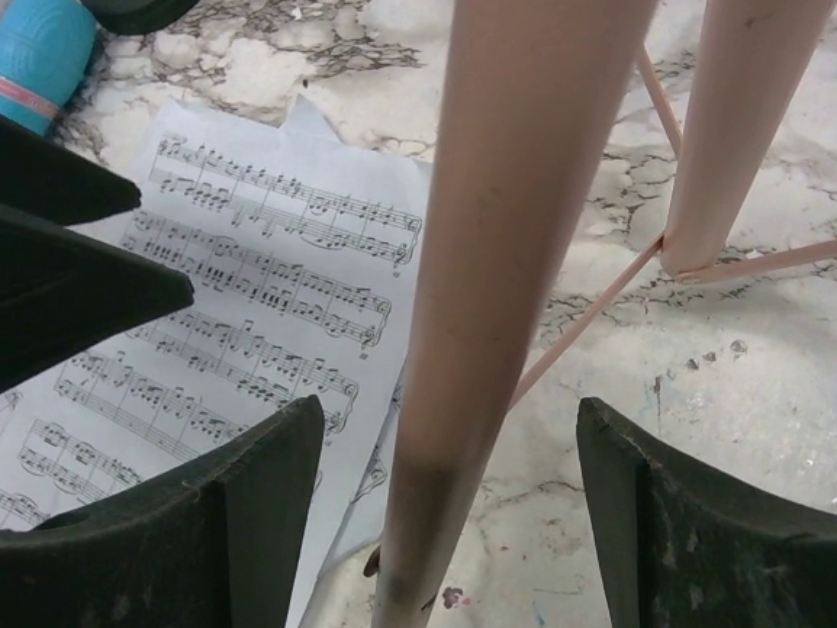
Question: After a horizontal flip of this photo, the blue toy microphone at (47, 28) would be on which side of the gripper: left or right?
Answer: Right

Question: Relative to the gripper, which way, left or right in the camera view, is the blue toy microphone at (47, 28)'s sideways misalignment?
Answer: Left

